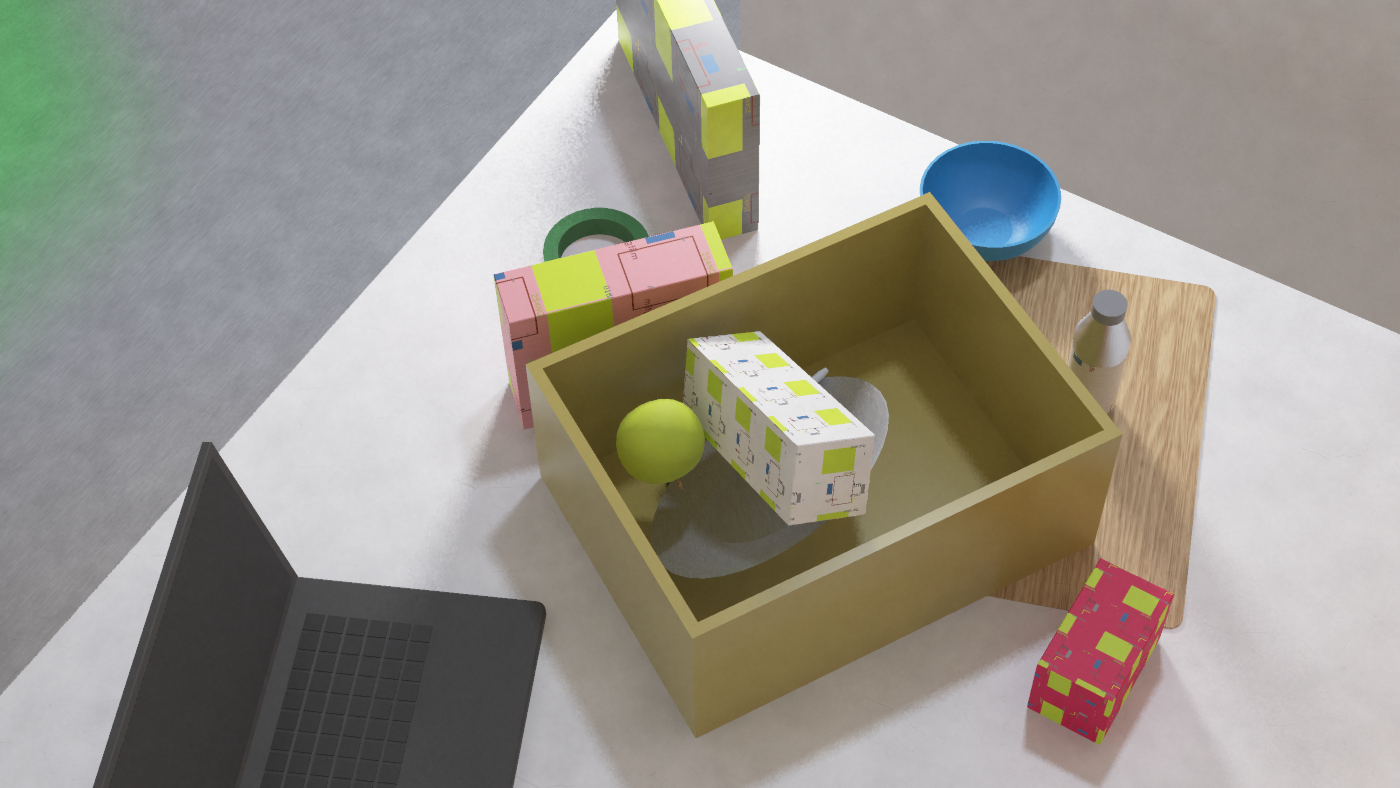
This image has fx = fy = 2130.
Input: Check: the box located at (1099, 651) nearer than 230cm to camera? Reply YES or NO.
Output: YES
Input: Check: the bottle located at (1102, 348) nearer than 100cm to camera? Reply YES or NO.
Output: NO
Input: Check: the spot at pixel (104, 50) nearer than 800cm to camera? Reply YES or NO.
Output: YES
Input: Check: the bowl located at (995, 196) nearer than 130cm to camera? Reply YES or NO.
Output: NO
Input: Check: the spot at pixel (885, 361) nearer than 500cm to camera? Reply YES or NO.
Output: YES
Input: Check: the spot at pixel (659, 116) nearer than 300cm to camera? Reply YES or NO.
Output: YES
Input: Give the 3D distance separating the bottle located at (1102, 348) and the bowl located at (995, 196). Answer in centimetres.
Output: 30cm
